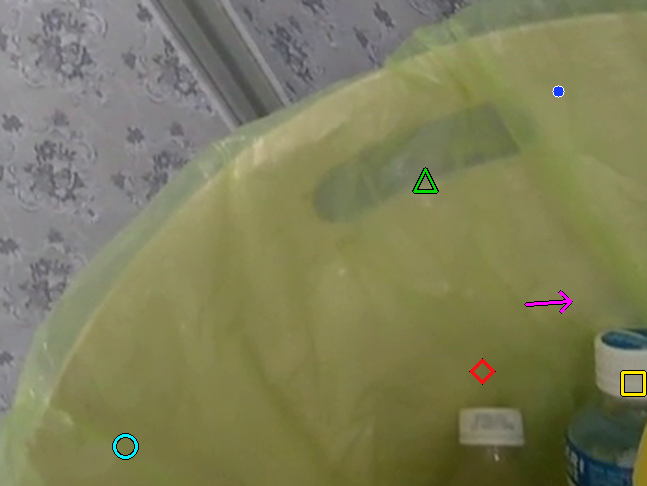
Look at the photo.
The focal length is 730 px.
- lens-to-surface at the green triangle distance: 28.2 cm
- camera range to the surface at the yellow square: 31.1 cm
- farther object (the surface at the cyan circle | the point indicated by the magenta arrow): the point indicated by the magenta arrow
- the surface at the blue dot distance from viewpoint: 24.6 cm
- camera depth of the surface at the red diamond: 35.1 cm
